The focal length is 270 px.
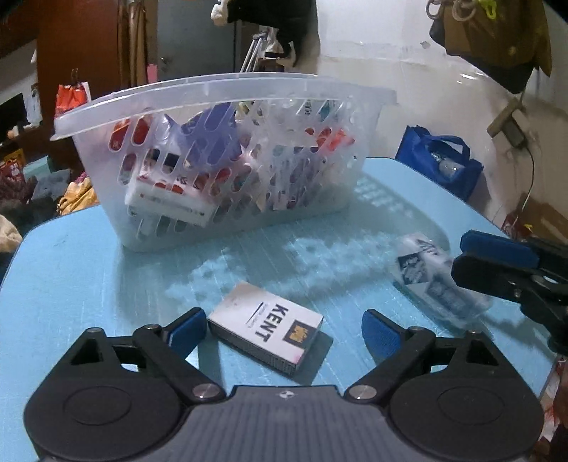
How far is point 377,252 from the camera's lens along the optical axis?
0.217m

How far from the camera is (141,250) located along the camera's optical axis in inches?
7.94

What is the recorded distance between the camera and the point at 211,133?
0.159 meters

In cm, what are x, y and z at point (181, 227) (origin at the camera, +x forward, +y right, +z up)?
(20.2, -8.3, 2.0)

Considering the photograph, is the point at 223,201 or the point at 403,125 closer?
the point at 223,201

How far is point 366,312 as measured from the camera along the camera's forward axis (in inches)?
5.39

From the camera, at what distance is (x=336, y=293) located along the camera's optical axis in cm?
18.0

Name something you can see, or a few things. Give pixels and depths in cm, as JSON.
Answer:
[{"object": "blue worktop", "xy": [70, 284], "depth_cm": 16.8}, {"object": "Kent box", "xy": [265, 332], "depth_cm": 13.5}, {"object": "translucent slotted basket", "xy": [227, 89], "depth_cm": 13.2}]

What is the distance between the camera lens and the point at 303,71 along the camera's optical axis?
117.1 cm

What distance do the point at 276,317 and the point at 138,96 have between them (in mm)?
150

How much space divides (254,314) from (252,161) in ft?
0.367

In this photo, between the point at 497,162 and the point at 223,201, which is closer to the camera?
the point at 223,201

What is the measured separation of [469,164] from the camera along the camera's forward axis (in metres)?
0.537

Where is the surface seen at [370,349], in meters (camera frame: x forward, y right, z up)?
(0.146, 0.052, -0.059)

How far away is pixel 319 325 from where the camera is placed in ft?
0.456

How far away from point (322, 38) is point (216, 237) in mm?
1259

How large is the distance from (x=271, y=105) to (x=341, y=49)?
3.557 feet

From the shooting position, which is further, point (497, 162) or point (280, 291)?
point (497, 162)
